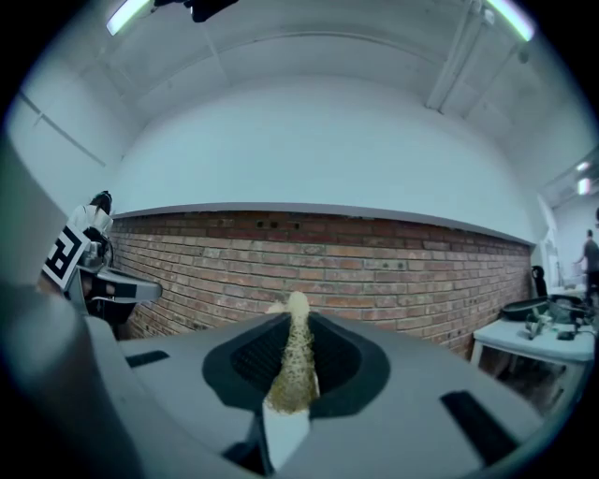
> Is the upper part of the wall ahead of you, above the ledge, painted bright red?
No, the upper part of the wall is plain and whitish.
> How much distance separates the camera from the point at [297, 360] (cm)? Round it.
9 centimeters from the camera.
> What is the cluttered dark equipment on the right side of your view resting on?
A white table
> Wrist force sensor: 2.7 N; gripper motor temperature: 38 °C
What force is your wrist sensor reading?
2.7 N
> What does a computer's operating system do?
It manages the computer's hardware and lets other programs run on it.
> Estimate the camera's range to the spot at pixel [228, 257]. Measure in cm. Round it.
Roughly 68 centimeters.
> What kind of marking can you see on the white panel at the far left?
A black-and-white square code-like pattern
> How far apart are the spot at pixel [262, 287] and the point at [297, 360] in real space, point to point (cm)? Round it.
Just about 59 centimeters.
